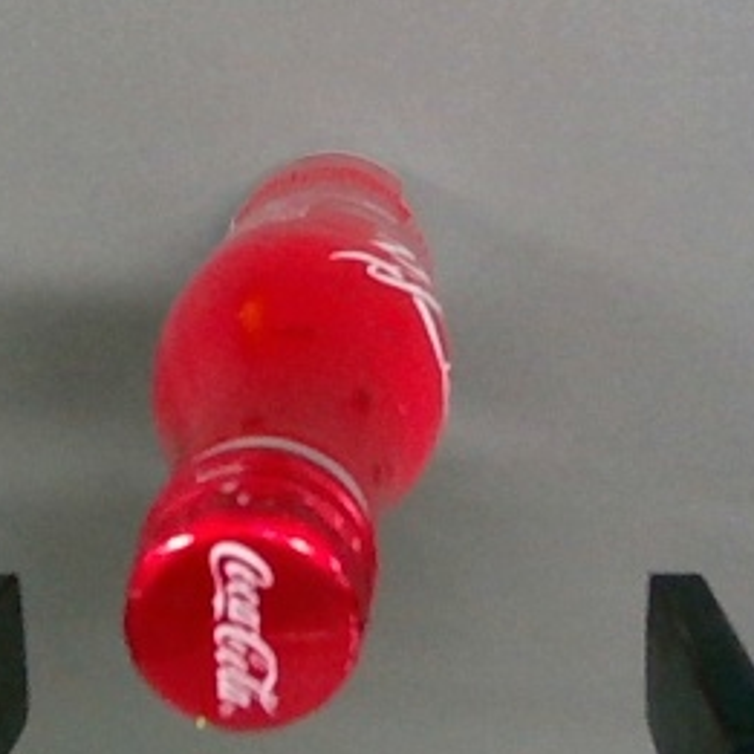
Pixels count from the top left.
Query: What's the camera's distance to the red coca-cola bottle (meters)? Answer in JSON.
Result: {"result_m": 0.153}
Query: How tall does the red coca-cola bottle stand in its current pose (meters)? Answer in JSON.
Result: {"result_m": 0.187}
